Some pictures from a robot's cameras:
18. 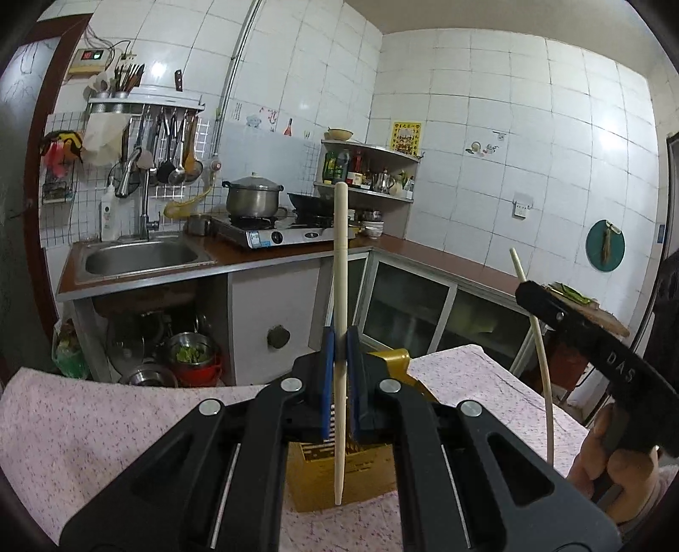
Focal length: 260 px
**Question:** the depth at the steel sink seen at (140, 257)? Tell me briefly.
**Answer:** About 2.5 feet from the camera.

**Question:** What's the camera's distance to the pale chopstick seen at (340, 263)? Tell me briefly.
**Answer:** It's 0.4 feet away.

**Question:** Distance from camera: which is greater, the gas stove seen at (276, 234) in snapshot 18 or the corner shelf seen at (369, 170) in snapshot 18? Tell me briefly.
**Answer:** The more distant is the corner shelf.

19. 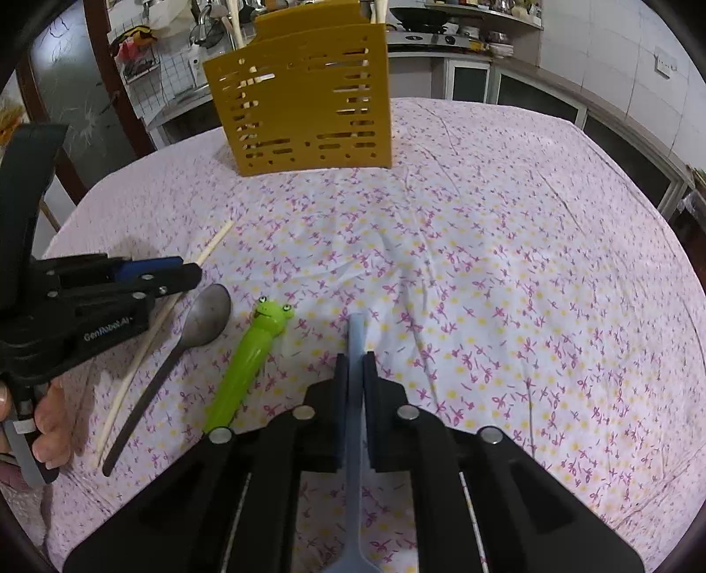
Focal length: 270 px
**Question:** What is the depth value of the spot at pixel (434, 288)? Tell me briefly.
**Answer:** Looks like 0.5 feet.

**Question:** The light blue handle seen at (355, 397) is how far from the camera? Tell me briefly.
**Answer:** It's roughly 0.4 feet from the lens.

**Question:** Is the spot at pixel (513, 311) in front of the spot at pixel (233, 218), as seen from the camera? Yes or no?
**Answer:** yes

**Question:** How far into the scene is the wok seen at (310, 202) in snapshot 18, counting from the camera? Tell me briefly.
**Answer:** It's roughly 4.5 feet from the lens.

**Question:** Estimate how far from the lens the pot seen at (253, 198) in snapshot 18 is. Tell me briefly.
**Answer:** About 3.5 feet.

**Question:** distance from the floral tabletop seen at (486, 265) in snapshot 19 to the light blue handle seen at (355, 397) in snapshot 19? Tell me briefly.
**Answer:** roughly 0.4 feet

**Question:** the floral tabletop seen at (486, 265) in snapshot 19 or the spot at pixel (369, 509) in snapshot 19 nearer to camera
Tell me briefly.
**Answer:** The spot at pixel (369, 509) in snapshot 19 is closer.

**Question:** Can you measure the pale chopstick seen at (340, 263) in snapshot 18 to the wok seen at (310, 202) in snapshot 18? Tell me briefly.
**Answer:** Looks like 4.3 feet.

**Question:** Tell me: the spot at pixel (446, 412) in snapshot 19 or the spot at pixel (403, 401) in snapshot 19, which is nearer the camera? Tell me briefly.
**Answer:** the spot at pixel (403, 401) in snapshot 19

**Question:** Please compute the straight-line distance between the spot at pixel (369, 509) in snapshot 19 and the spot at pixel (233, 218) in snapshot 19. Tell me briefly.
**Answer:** I'd say 0.7 feet.

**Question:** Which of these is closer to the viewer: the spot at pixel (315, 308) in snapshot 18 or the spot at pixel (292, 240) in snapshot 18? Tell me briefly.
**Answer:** The nearer one is the spot at pixel (292, 240) in snapshot 18.

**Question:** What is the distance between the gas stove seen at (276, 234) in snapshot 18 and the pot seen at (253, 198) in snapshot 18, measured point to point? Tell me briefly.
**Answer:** Close to 0.6 feet.

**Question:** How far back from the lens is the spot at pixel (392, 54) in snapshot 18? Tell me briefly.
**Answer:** It's 5.7 feet away.

